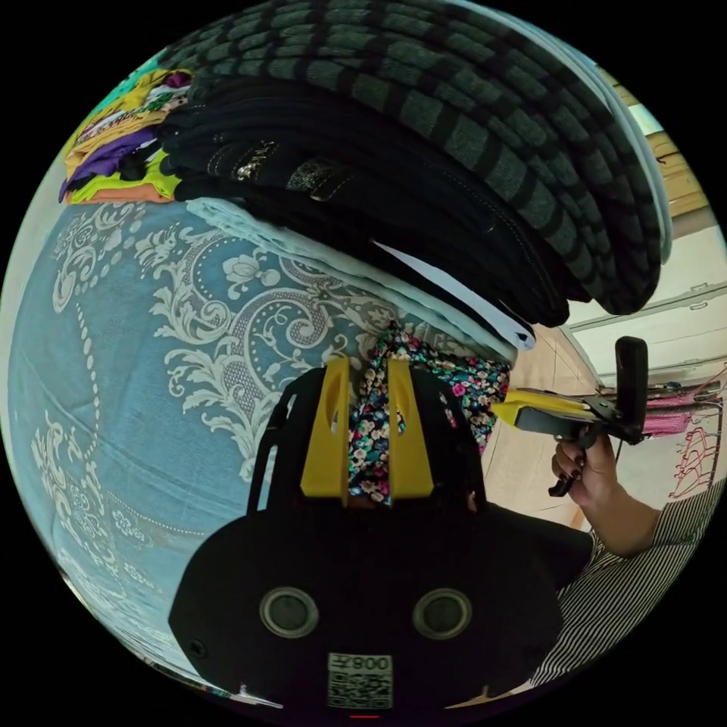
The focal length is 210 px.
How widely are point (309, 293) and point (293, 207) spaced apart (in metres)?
0.07

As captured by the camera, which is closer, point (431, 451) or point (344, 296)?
point (431, 451)

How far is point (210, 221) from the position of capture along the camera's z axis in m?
0.14

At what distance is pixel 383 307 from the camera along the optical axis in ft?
0.60

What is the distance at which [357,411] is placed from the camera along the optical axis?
0.532 ft

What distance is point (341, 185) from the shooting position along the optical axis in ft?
0.26

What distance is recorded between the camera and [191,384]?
0.13 metres

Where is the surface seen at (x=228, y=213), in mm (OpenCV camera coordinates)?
(-114, -127, 123)

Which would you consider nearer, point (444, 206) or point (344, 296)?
point (444, 206)

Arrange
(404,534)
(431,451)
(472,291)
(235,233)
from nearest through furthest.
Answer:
(404,534) < (431,451) < (472,291) < (235,233)

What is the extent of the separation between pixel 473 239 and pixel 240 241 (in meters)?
0.19

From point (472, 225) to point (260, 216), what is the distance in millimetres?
144

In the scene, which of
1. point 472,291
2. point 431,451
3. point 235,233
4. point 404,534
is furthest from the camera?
point 235,233

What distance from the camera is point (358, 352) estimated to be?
17.1cm

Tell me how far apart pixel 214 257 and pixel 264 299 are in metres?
0.07

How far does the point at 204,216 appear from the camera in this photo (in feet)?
0.44

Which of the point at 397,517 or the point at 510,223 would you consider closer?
the point at 397,517

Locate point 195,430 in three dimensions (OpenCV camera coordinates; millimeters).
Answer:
(-132, 46, 128)

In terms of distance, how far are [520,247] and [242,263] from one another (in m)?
0.21

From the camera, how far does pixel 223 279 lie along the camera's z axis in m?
0.15

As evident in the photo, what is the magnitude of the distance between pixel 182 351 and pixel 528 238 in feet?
0.84

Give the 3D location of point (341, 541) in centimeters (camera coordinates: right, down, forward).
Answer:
(-0.7, 4.3, 4.4)

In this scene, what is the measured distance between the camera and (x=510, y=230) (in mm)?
90
